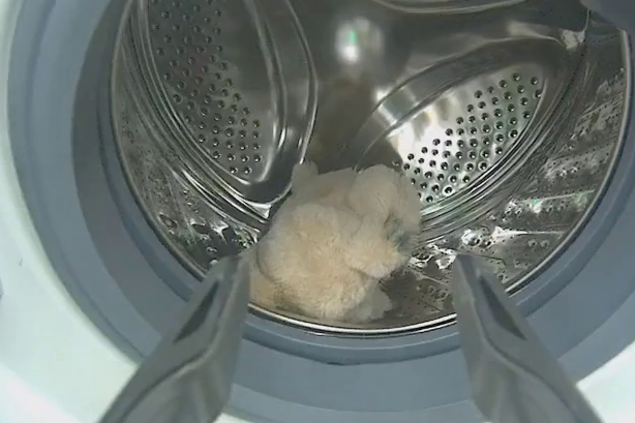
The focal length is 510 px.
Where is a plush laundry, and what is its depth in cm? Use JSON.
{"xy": [338, 242], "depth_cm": 42.3}
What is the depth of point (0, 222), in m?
0.238
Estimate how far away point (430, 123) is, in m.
0.609
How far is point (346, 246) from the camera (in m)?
0.422
